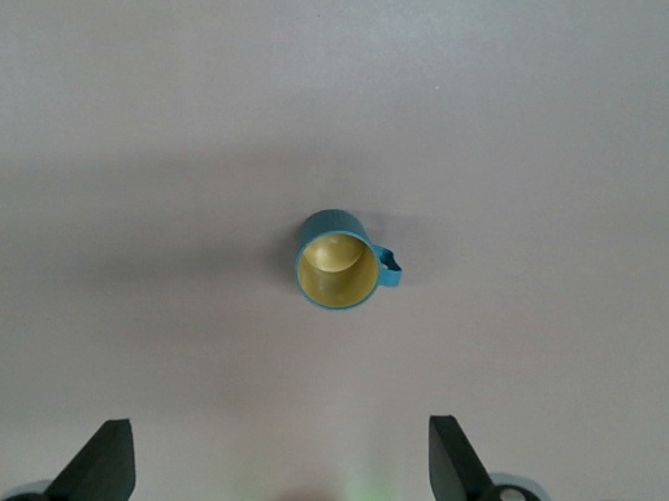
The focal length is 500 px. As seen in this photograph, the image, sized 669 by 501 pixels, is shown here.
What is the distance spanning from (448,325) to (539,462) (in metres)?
0.248

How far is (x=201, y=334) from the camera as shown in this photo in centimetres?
60.1

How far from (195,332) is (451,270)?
311mm

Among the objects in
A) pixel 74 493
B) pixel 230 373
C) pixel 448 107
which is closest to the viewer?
pixel 74 493

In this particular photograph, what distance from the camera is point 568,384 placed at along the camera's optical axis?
642 millimetres

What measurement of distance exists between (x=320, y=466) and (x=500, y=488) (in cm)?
60.4

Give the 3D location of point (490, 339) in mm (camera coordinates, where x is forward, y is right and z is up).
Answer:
(616, 188, -107)

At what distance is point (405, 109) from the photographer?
0.524 meters

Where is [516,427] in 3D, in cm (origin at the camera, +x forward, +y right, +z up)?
(66.0, 23.5, -22.9)

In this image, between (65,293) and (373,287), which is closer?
(373,287)

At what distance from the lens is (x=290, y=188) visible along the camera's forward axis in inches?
21.52

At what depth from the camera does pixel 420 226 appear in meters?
0.567

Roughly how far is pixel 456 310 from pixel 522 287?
0.266 feet

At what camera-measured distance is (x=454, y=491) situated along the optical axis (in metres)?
0.125

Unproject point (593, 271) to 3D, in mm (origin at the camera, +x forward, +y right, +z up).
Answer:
(592, 299, -25)

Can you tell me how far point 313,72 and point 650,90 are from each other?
0.349 m

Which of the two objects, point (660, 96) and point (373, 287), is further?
point (660, 96)

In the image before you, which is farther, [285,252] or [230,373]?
[230,373]

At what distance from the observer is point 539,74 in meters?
0.518

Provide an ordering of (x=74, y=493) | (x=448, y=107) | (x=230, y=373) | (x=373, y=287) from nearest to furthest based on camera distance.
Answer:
(x=74, y=493)
(x=373, y=287)
(x=448, y=107)
(x=230, y=373)

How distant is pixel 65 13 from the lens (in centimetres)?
48.0

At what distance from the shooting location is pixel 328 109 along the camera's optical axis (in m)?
0.521

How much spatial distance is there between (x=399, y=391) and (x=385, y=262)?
8.10 inches
